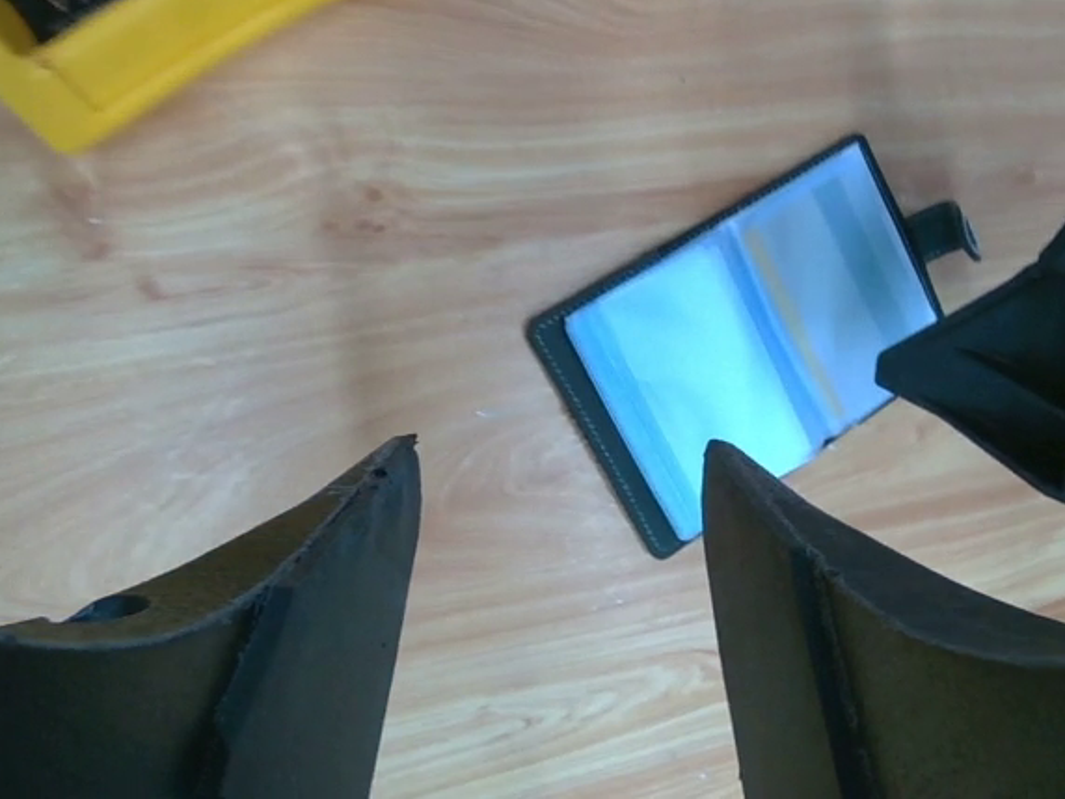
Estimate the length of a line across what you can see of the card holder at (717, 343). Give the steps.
Actual size ≈ 17.6 cm
Opposite edges: (586, 445), (967, 225)
Apparent size = √((967 - 586)² + (445 - 225)²) = 440 px
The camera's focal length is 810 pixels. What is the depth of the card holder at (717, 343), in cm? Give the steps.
Depth = focal length × actual size / apparent size = 810 × 17.6 / 440 = 32.4 cm
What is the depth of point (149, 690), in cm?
5.1
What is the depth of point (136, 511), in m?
0.261
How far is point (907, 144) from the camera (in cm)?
32.9
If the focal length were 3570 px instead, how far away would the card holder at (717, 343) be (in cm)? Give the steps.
Depth = focal length × actual size / apparent size = 3570 × 17.6 / 440 = 142.8 cm
